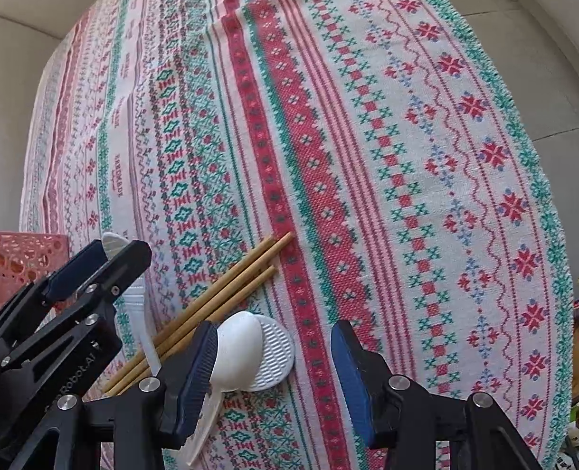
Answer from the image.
how far is it the spot at [42, 390] to the spot at [326, 460]
Measure in cm. Roughly is fine. Answer: 16 cm
i need the depth for the spot at [258, 71]
Measure in cm. Roughly is fine. Answer: 17 cm
Which of these two is further from the camera: the spot at [42, 390], the spot at [495, 284]? Answer: The spot at [495, 284]
is the spot at [433, 83] more distant from the lens than the spot at [329, 94] Answer: No
For this image, is the spot at [380, 331] less than 7 cm away from the camera? Answer: No
Estimate the distance that separates the spot at [495, 284] and the spot at [433, 83]. Measure in cm. Roughly is fine. Answer: 11 cm
Camera-to-spot at [326, 460] range? Measure in cm. Roughly is fine. Answer: 14 cm
